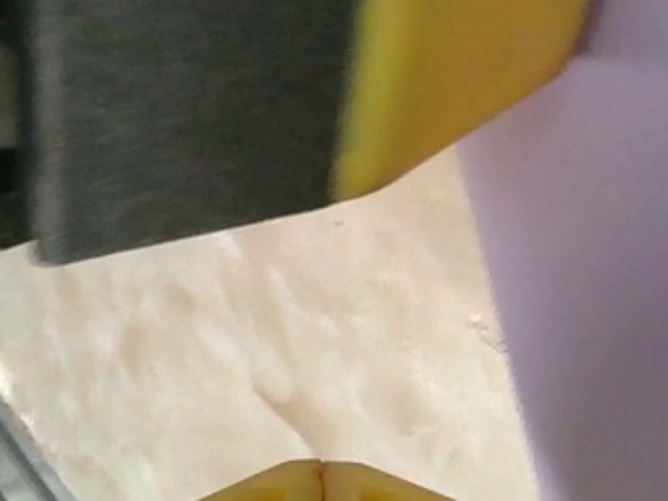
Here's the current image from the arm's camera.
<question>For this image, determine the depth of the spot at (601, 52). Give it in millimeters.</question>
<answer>106 mm</answer>
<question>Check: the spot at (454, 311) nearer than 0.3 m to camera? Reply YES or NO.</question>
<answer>YES</answer>
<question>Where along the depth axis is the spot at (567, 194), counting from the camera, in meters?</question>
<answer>0.114 m</answer>
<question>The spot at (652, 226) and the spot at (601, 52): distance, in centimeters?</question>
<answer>2.3 cm</answer>
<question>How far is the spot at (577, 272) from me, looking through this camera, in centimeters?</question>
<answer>11.5 cm</answer>
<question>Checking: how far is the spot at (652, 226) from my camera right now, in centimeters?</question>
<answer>10.6 cm</answer>
